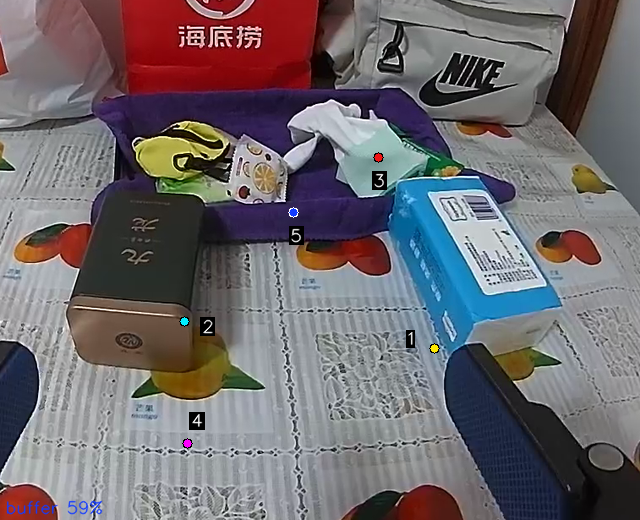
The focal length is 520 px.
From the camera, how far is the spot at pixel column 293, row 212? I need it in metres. 0.437 metres.
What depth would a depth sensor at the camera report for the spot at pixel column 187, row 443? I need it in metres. 0.311 metres.
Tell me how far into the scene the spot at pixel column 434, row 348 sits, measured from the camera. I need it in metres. 0.402 metres.
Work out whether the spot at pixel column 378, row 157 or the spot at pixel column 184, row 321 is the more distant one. The spot at pixel column 378, row 157.
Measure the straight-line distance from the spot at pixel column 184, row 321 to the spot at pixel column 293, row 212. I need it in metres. 0.160 metres.
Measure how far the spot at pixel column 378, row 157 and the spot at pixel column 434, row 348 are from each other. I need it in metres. 0.183 metres.
